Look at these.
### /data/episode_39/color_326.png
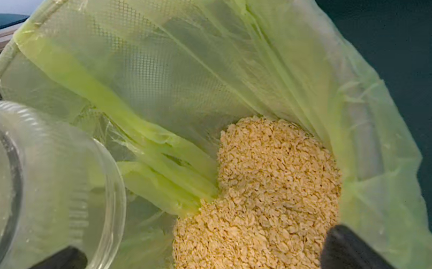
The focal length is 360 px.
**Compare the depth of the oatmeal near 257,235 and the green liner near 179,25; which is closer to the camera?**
green liner

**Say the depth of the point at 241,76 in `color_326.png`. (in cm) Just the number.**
33.8

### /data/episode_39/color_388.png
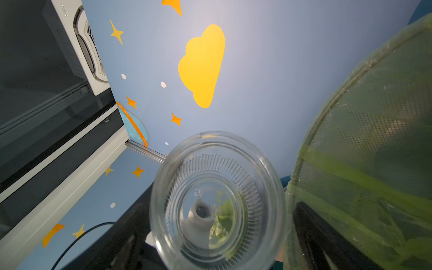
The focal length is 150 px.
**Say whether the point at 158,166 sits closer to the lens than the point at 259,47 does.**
no

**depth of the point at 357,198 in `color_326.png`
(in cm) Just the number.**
14.5

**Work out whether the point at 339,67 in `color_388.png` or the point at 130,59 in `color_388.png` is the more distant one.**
point at 130,59 in `color_388.png`

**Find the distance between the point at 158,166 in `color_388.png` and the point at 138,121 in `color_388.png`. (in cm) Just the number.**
27.7

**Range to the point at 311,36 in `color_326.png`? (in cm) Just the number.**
16.9

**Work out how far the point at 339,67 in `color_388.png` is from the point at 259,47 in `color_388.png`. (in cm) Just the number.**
18.2

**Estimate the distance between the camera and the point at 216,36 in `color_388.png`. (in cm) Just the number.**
38.8

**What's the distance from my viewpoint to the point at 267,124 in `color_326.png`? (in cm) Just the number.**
42.0

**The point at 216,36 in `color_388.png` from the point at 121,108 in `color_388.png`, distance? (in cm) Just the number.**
57.9

